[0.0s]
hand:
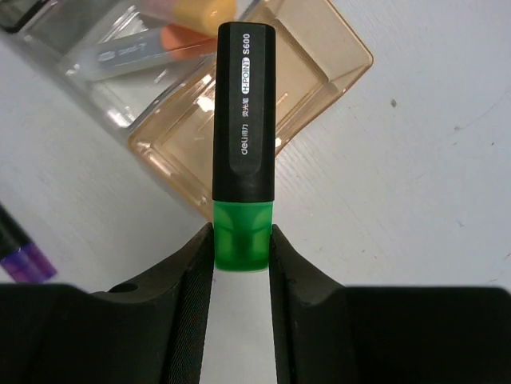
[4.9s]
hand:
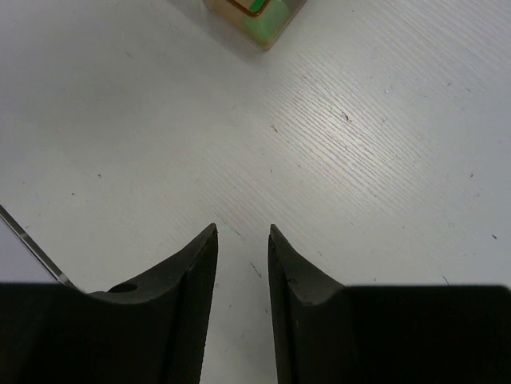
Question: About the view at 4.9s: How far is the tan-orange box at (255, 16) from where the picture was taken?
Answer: 21.3 centimetres

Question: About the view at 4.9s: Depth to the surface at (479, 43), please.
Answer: 24.6 centimetres

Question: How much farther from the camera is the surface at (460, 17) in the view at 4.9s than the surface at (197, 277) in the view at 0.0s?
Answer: 15.3 centimetres

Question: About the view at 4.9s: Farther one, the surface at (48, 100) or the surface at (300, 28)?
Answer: The surface at (48, 100)

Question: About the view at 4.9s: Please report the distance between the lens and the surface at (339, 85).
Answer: 26.5 centimetres

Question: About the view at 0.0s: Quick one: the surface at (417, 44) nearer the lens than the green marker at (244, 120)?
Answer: No

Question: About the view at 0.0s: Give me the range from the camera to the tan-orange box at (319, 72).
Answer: 27.2 centimetres

